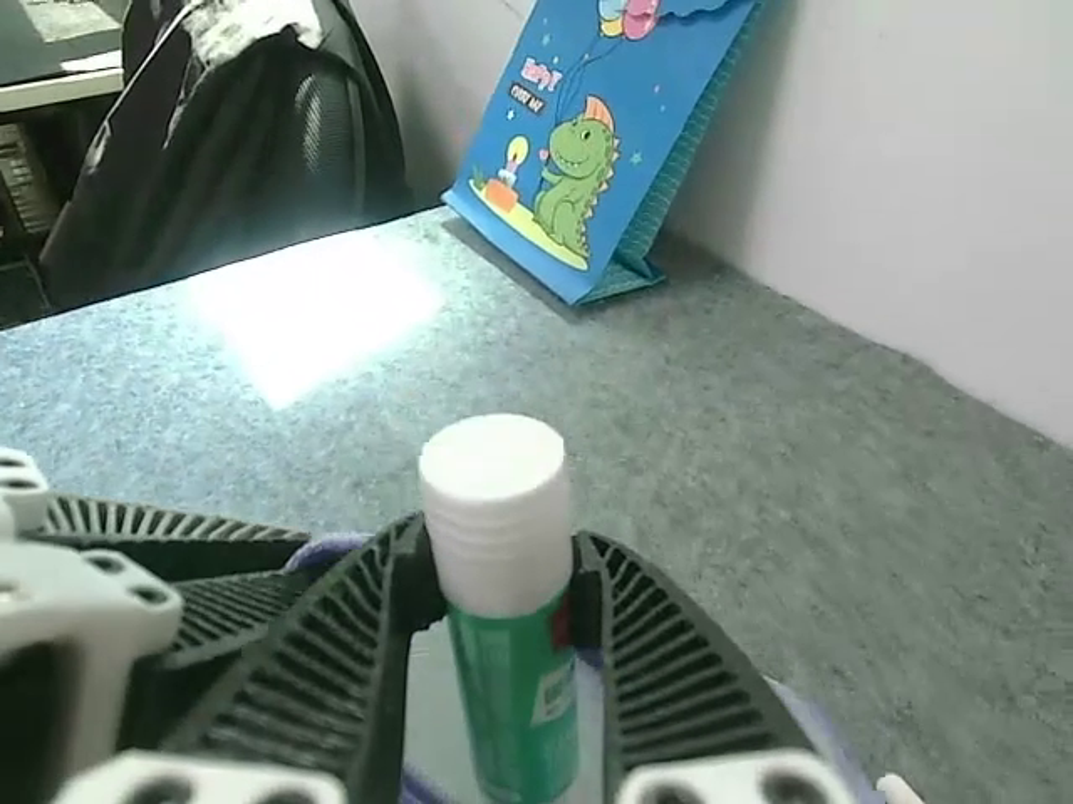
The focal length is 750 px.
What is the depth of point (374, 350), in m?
0.49
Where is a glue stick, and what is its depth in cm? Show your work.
Position in the image: (493, 469)
Edges: (447, 616), (566, 604)
Size in the image = √((566 - 447)² + (616 - 604)²) = 120 px
Actual size ≈ 1.9 cm
Distance = focal length × actual size / size in the image = 750 × 1.9 / 120 = 11.9 cm
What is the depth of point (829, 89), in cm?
46.5
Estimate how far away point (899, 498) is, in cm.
39.3
